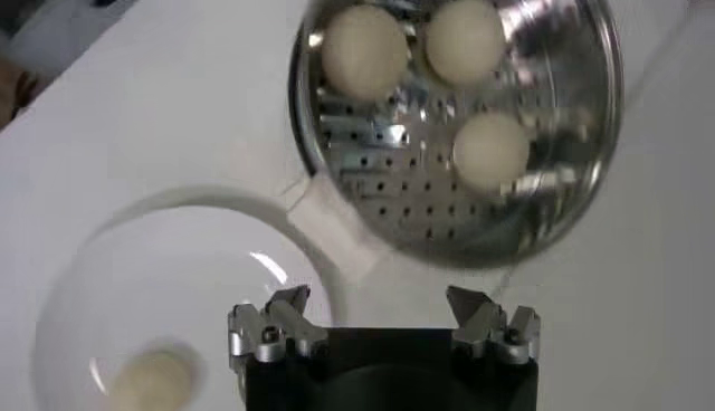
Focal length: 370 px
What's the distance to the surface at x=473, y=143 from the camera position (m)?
0.336 m
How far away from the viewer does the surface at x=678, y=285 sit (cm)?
64.1 cm
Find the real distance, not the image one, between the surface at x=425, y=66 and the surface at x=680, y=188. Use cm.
57.6 cm
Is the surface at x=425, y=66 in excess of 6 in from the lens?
yes
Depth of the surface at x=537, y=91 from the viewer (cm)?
38.6 cm
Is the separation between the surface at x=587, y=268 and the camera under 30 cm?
no
